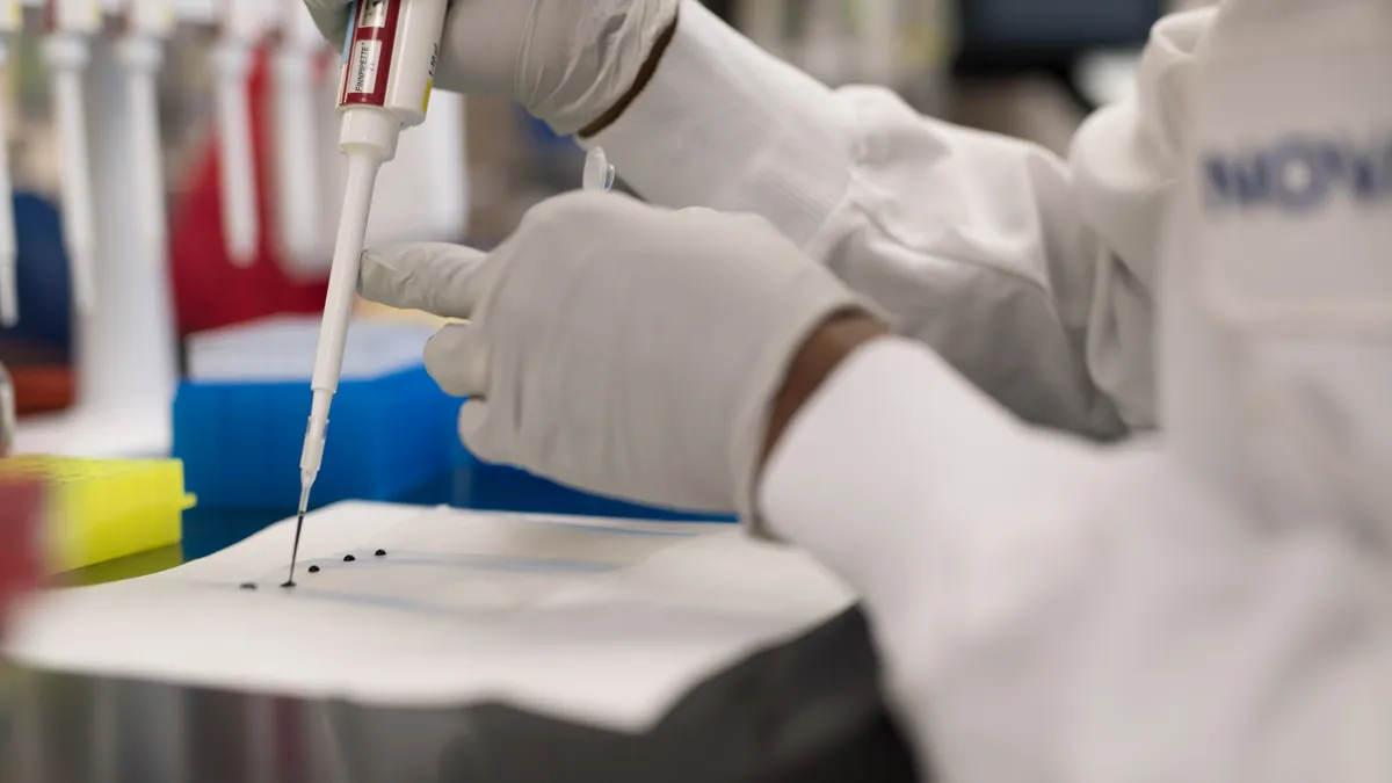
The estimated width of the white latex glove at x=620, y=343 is 10.0 cm.
